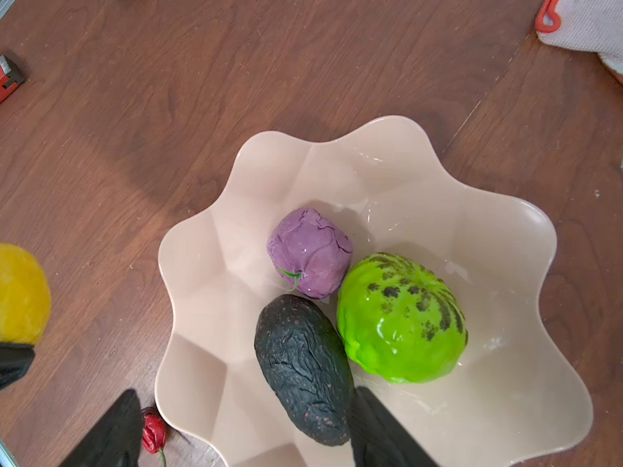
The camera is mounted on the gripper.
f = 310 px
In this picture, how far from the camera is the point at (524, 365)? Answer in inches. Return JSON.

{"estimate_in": 8.1}

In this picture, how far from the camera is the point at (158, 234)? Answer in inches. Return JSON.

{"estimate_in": 10.6}

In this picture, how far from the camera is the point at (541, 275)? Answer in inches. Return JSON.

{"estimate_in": 8.1}

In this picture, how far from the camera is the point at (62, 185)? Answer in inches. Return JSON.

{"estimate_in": 11.0}

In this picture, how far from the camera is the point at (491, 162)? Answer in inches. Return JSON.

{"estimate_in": 11.2}

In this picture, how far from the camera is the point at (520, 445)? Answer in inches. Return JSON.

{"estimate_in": 7.6}

